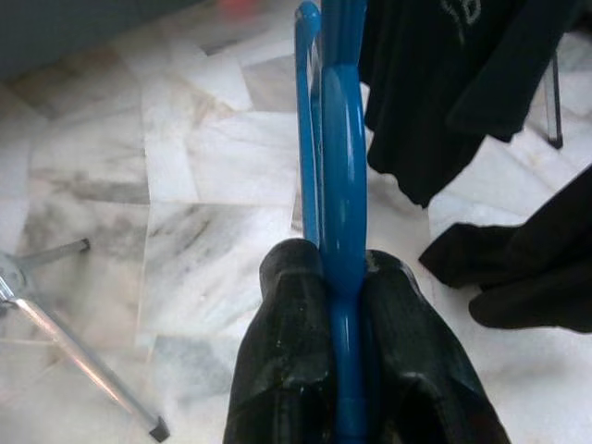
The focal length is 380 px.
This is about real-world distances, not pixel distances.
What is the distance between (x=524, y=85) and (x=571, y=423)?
1.952 feet

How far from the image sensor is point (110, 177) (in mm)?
932

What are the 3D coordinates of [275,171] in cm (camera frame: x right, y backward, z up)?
(-6.1, -91.7, 12.6)

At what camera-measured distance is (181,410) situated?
66.9 cm

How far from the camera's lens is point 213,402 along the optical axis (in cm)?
67.2

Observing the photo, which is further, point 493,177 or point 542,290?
point 493,177

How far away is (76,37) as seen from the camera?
838mm

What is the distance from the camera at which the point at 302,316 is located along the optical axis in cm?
6.6

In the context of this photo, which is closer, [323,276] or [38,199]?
[323,276]

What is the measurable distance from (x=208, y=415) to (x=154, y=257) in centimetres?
34.8

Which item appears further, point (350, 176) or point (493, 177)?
point (493, 177)

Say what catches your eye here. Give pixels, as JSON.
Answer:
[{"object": "blue hanger", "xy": [336, 140]}]

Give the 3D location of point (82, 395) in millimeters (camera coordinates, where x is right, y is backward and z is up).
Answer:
(-404, -692, -320)

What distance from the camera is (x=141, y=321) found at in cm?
75.4

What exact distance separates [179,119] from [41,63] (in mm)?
324

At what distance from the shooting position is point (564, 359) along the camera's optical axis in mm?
682

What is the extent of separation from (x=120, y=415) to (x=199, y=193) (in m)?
0.481

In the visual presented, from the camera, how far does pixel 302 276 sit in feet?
0.249
